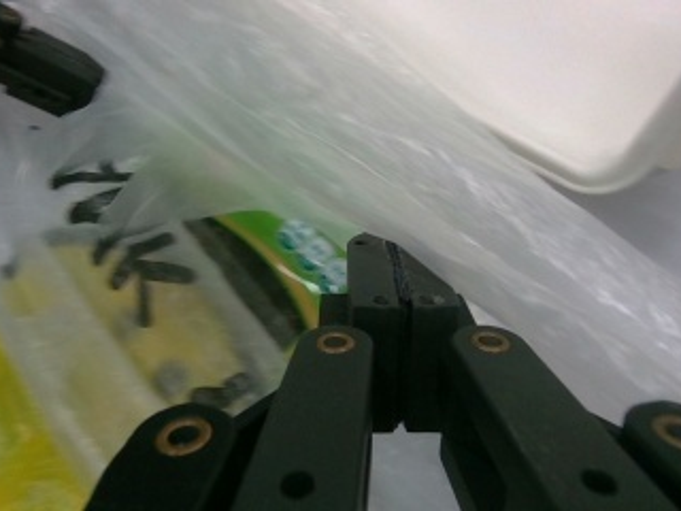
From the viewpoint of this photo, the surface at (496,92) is 7 in away.
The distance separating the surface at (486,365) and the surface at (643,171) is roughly 3 in.
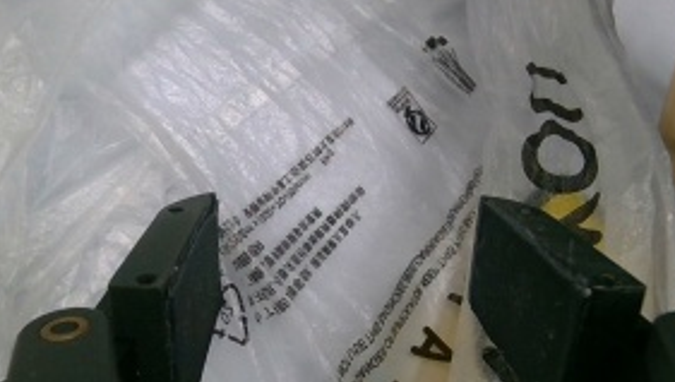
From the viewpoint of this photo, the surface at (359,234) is 7 in away.
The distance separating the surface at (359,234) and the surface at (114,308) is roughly 4 in.
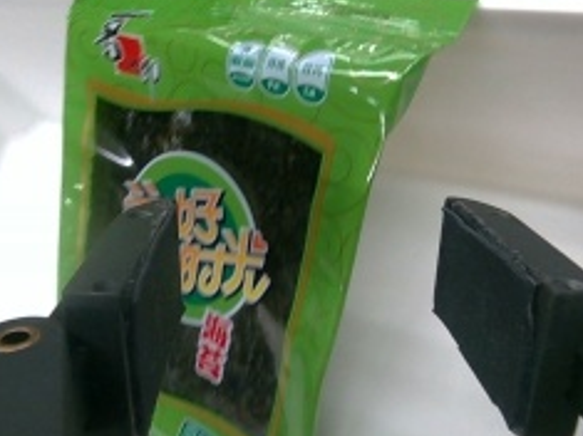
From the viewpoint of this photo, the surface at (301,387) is 6 in away.
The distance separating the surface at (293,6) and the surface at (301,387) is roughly 4 in.
